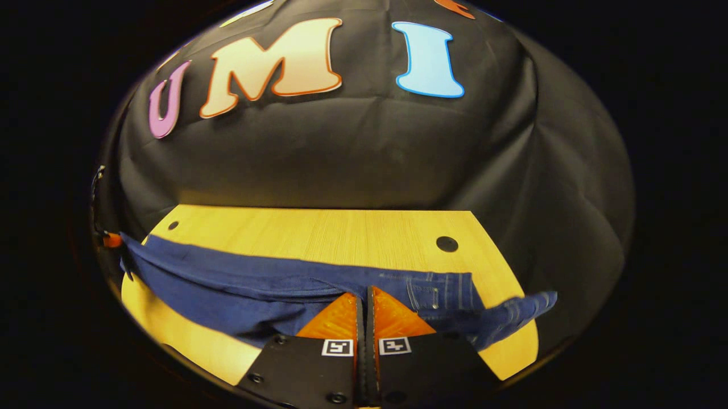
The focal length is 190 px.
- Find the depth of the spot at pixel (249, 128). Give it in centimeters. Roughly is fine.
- 31 cm
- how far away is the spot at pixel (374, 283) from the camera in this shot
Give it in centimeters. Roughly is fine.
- 27 cm
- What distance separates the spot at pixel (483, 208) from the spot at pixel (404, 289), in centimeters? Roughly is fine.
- 47 cm
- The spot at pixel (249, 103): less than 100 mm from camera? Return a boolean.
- false
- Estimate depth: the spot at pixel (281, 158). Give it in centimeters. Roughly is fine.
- 38 cm
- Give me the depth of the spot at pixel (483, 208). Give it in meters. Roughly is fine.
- 0.54 m
